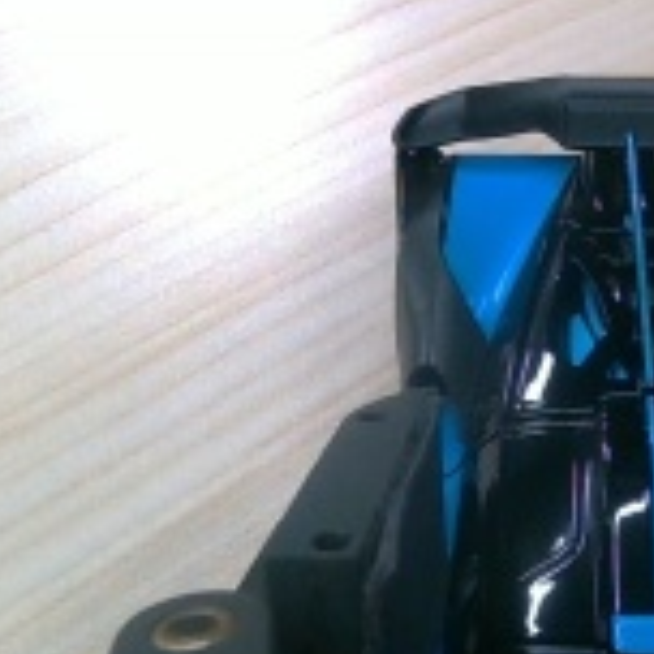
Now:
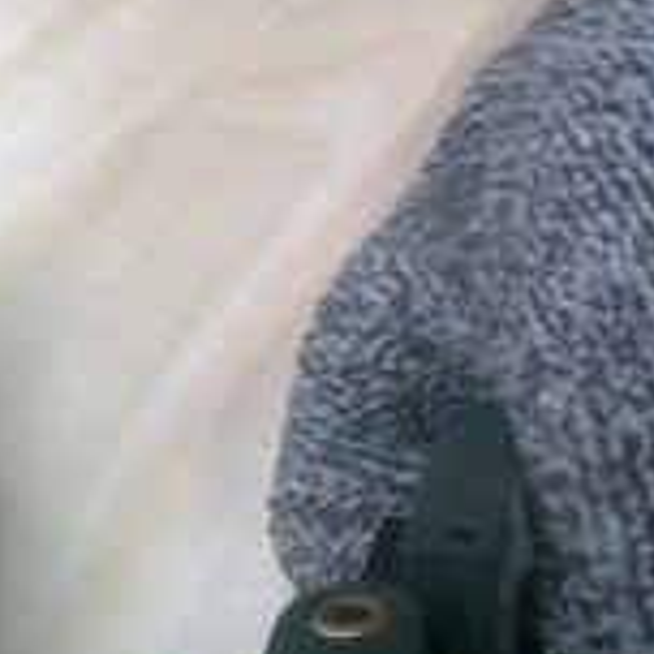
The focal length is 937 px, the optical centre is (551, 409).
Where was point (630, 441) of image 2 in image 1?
moved
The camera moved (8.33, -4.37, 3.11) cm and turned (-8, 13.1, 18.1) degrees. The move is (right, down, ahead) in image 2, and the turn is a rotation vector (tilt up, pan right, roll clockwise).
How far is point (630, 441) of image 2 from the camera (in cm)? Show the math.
Match in image 1: it moved, so can't triangulate
Estimated depth: about 8.4 cm
